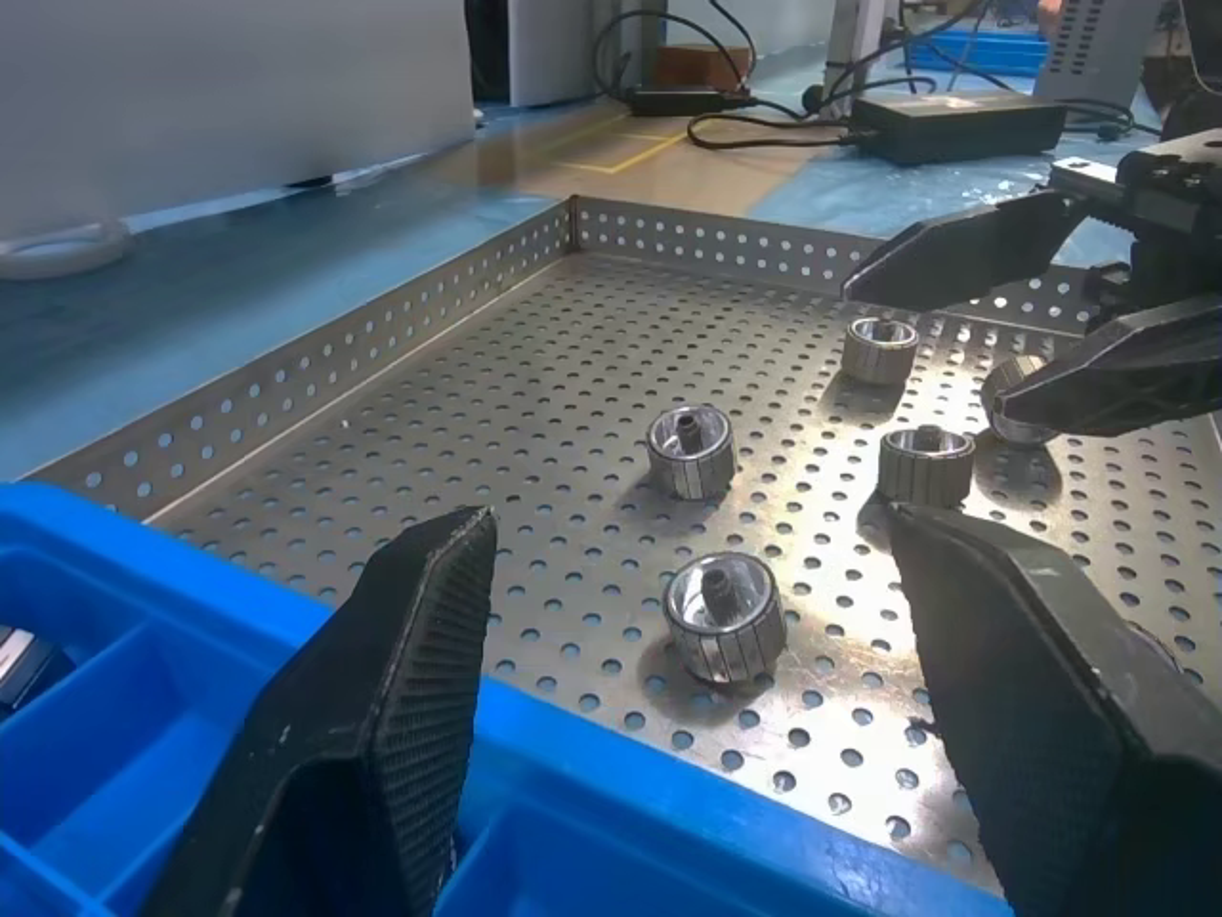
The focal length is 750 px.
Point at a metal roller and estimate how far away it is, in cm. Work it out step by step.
Location: (927, 459)
Endpoints: (879, 460), (970, 470)
Size in pixels = sqrt((970 - 879)^2 + (470 - 460)^2) = 92 px
True size ≈ 3.4 cm
Depth = focal length * true size / size in pixels = 750 * 3.4 / 92 = 27.7 cm
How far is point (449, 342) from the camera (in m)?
0.425
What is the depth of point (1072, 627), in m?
0.070
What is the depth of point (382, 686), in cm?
6.5
